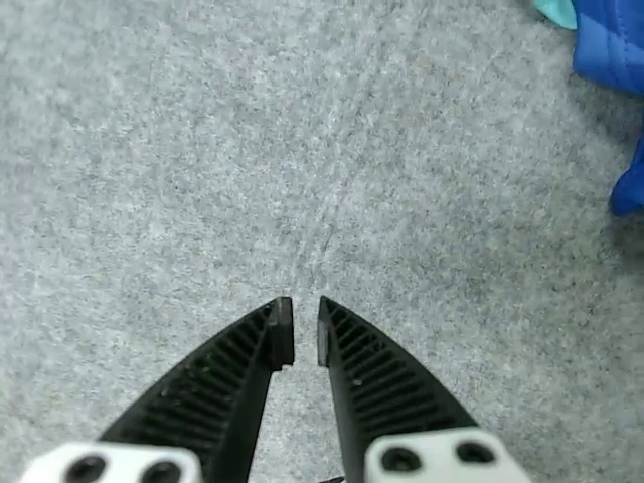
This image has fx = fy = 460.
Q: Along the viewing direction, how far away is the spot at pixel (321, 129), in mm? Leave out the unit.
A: 200
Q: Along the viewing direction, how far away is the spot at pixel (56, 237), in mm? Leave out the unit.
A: 218
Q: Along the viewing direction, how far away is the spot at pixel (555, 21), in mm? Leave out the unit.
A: 186
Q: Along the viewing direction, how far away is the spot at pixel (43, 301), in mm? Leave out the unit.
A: 222
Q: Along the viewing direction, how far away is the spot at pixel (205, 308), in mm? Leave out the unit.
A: 214
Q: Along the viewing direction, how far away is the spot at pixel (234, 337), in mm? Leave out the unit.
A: 111
